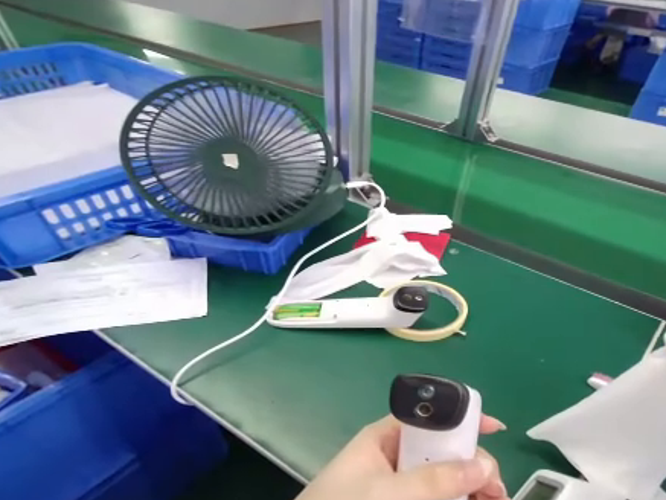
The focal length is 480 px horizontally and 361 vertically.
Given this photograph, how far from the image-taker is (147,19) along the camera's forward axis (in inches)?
146.61

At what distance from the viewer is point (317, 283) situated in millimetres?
505

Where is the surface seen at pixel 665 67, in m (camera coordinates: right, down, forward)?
(1.831, -1.335, 2.410)

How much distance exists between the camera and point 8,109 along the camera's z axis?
875 mm

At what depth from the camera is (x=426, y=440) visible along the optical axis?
0.218m

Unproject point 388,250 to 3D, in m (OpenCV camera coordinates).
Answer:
(0.060, 0.001, 0.499)

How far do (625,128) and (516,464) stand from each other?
0.955 metres

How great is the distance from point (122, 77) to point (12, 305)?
25.08 inches

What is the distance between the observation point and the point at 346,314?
43.5cm

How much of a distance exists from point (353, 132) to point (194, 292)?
1.003 ft

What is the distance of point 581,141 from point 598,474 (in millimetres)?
813

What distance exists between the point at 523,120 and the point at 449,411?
3.106ft

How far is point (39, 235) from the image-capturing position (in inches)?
21.19

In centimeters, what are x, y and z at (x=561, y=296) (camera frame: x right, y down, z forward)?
(23.9, 6.4, 46.9)

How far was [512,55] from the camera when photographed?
2.478 meters

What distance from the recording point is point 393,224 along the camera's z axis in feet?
1.875

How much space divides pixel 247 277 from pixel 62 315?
17.3cm

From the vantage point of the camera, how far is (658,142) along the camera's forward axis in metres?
0.866
